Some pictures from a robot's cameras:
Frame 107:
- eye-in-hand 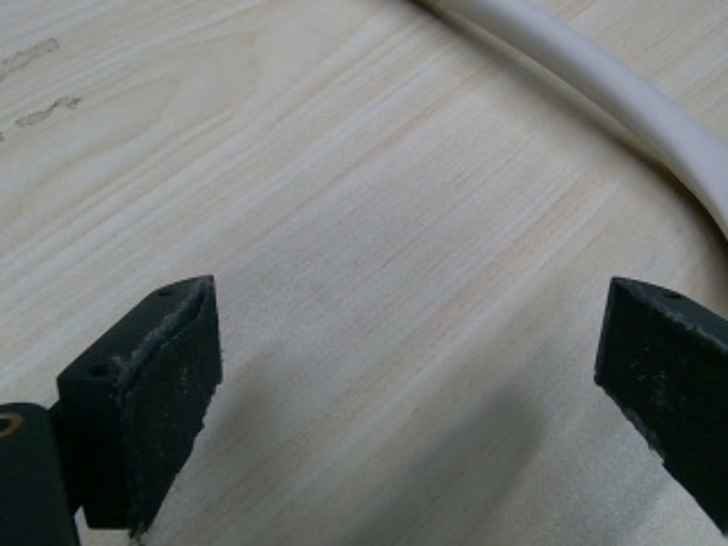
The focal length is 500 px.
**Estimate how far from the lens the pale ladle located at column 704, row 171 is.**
13.9 centimeters

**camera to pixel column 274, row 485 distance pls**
10.6 centimeters

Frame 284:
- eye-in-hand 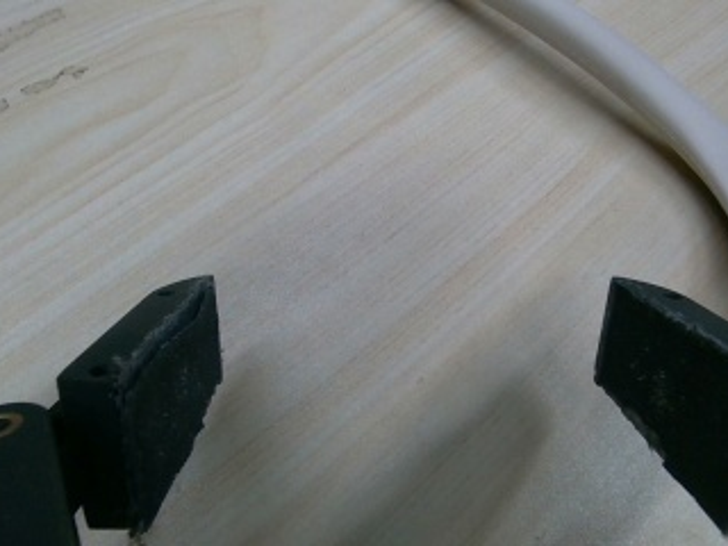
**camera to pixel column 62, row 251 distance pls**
12.3 centimeters

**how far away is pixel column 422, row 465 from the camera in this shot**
10.8 centimeters

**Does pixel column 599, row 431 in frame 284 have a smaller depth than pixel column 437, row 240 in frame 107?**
Yes

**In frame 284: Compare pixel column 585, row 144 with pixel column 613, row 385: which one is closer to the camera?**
Pixel column 613, row 385

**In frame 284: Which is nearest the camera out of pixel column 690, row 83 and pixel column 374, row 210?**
Pixel column 374, row 210

